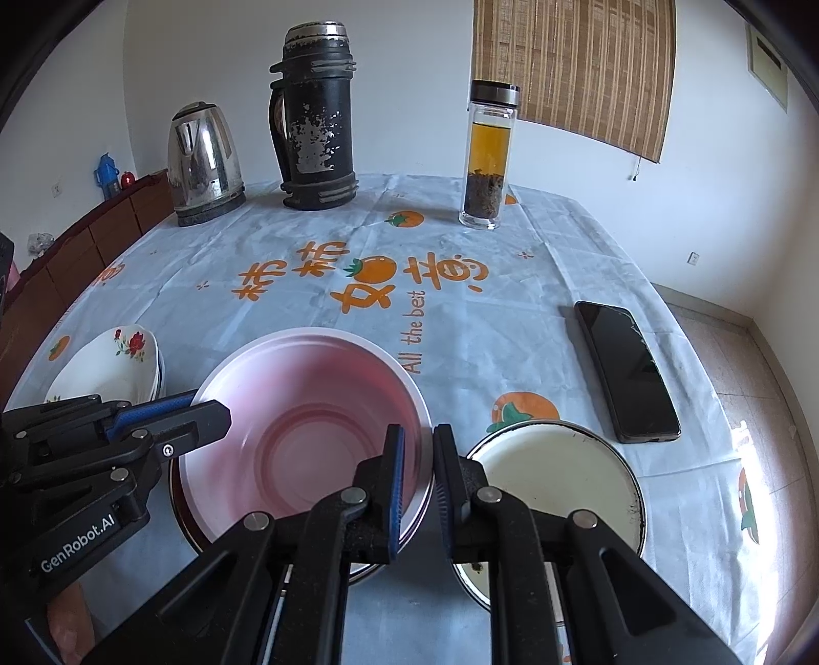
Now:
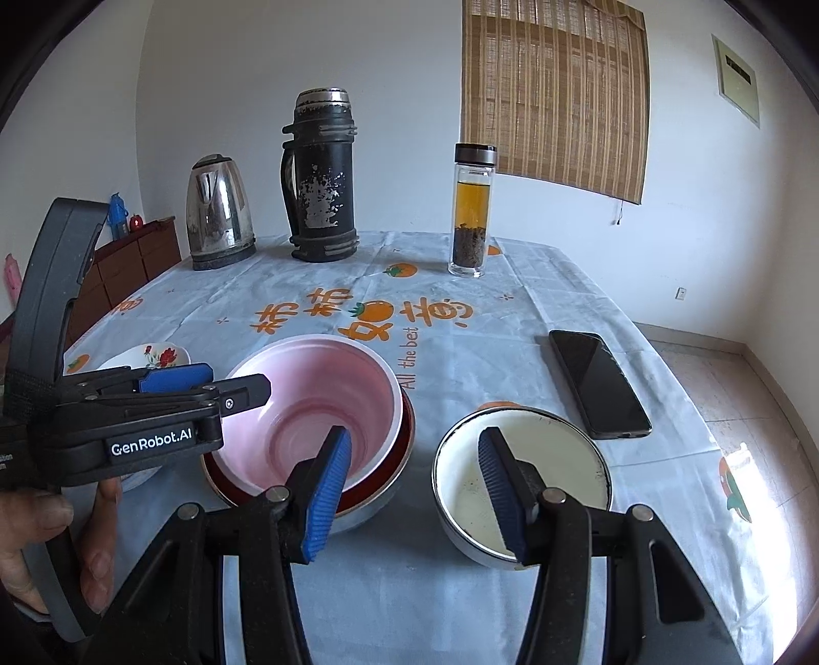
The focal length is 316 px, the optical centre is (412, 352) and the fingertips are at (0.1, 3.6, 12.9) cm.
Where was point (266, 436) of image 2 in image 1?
[255, 453]
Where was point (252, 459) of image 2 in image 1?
[239, 486]
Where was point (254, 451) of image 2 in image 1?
[241, 474]
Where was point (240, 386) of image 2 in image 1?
[187, 421]
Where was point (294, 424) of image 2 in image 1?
[287, 437]
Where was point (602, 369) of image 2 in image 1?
[632, 354]
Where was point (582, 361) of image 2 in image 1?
[610, 343]
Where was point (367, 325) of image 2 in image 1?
[365, 288]
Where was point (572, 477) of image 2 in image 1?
[601, 505]
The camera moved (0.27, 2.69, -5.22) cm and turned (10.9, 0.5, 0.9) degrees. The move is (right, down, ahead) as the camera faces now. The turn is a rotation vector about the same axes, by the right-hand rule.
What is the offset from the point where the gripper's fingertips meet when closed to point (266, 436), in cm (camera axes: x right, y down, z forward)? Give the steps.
Match in image 1: (255, 453)
Lens distortion: large, but it has little effect on this depth
With the camera's turn undone = (255, 453) rotated by (-10.9, -0.5, -0.9) degrees = (240, 528)
Parallax in y = 528 - 436 = 92 px
Pixels from centre = 528 - 352 = 176 px
Depth = (focal length * move down - pixels from centre * move ahead) / parallax = (316 * 2.69 - 176 * (-5.22)) / 92 = (850.04 - (-918.72)) / 92 = 1768.76 / 92 = 19.2 cm
Right of the camera ~ -9.9 cm
Down from the camera ~ 5.7 cm
From the fingertips = (right, down, depth) - fingertips = (-9.9, 5.7, 19.2) - (0.1, 3.6, 12.9) = (-10.0, 2.1, 6.3) cm
Between the fingers? no
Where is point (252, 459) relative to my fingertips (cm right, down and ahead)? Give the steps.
Match in image 1: (239, 486)
Lens distortion: too large to triangulate
Estimated depth ~ 17.5 cm
Right of the camera ~ -10.3 cm
Down from the camera ~ 6.9 cm
From the fingertips = (right, down, depth) - fingertips = (-10.3, 6.9, 17.5) - (0.1, 3.6, 12.9) = (-10.4, 3.3, 4.6) cm
Between the fingers? no
